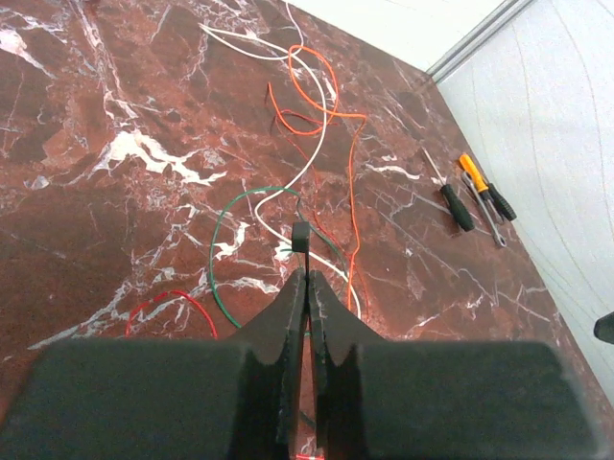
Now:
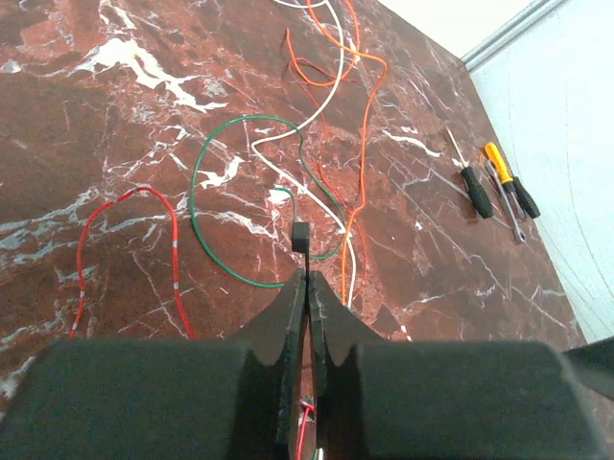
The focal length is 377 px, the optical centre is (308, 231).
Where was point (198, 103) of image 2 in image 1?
[201, 177]
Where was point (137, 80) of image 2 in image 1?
[147, 168]
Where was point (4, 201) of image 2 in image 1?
[56, 312]
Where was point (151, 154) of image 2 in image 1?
[169, 238]
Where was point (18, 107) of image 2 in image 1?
[53, 220]
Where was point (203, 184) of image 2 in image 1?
[218, 256]
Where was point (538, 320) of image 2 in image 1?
[525, 320]
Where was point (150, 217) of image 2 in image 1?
[177, 298]
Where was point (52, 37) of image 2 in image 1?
[69, 144]
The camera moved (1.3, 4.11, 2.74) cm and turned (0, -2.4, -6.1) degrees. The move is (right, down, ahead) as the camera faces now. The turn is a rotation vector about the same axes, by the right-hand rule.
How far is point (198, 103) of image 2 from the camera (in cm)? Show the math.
Match in image 1: (201, 177)
Lens distortion: small
Without the rotation = (201, 177) rotated by (0, 2.4, 6.1) degrees = (224, 167)
Disparity in y = 167 − 103 = 64 px
Pixels from centre = 167 − 231 = -64 px
Depth = (focal length × move down − pixels from centre × move ahead) ÷ disparity = (377 × 4.11 − (-64) × 2.74) ÷ 64 = (1549.47 − (-175.36)) ÷ 64 = 1724.83 ÷ 64 = 27.0 cm
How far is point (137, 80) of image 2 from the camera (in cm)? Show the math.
Match in image 1: (147, 168)
Lens distortion: small
Without the rotation = (147, 168) rotated by (0, 2.4, 6.1) degrees = (173, 153)
Disparity in y = 153 − 80 = 73 px
Pixels from centre = 153 − 231 = -78 px
Depth = (focal length × move down − pixels from centre × move ahead) ÷ disparity = (377 × 4.11 − (-78) × 2.74) ÷ 73 = (1549.47 − (-213.72)) ÷ 73 = 1763.19 ÷ 73 = 24.2 cm
